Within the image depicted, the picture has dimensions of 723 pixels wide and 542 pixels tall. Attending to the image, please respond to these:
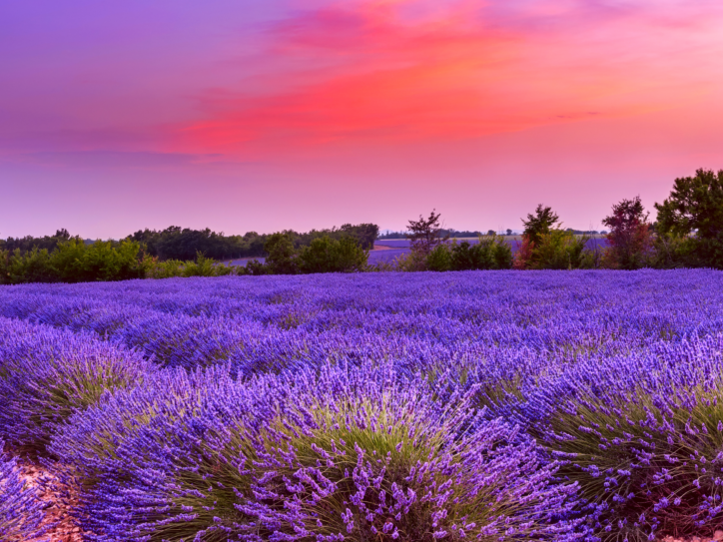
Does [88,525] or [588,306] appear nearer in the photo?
[88,525]

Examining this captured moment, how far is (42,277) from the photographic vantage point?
582 inches

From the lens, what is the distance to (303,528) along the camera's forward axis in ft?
4.68

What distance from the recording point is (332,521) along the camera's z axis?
155cm

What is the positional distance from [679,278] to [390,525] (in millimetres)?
6640

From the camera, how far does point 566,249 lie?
56.1 feet

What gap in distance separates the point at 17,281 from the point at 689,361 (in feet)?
55.4

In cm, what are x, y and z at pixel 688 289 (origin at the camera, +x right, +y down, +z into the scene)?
(348, 20, 546)

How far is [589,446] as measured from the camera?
1937 mm

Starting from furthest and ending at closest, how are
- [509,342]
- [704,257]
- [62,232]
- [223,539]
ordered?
[62,232], [704,257], [509,342], [223,539]

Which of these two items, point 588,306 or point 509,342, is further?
point 588,306

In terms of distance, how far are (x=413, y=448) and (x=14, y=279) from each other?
1642 centimetres

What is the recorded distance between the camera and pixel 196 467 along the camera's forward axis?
1784 mm

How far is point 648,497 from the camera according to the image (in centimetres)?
182

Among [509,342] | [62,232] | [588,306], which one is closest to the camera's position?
[509,342]

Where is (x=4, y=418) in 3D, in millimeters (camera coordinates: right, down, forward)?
(-2358, 977, 3393)

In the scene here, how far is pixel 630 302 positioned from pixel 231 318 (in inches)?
146

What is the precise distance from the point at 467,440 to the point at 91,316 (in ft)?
16.8

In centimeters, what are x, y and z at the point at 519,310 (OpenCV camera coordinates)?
(136, 35, 443)

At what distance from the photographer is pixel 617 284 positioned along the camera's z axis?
20.6 feet

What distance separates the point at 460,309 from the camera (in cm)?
465

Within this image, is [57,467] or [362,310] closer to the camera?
[57,467]

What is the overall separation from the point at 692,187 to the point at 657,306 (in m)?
17.7
